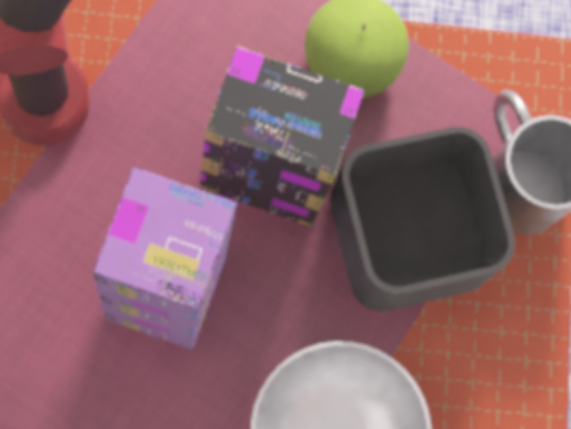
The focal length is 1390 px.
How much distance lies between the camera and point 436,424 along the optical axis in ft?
3.569

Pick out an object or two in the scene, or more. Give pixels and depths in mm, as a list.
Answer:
- bin (421, 218): 1120 mm
- mug (543, 166): 1138 mm

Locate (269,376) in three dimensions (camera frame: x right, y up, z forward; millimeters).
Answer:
(-12, -120, 1037)

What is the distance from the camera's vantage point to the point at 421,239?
1.116 meters

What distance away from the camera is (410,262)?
3.646 ft

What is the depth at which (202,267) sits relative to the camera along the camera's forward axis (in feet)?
2.953

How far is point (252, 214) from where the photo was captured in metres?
1.112

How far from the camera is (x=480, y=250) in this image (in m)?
1.118

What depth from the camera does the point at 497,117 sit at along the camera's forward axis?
1.114m

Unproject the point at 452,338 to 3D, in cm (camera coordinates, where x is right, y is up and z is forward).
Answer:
(13.2, -9.8, 110.4)

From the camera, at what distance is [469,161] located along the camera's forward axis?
1.096 metres
